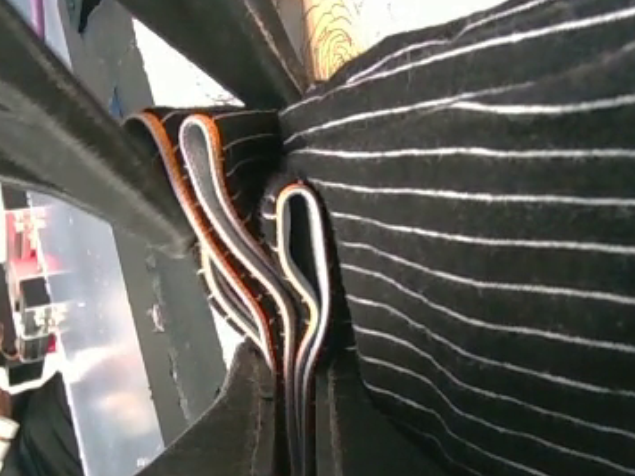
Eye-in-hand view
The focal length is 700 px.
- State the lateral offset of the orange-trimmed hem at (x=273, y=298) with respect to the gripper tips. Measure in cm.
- Left 0.5 centimetres
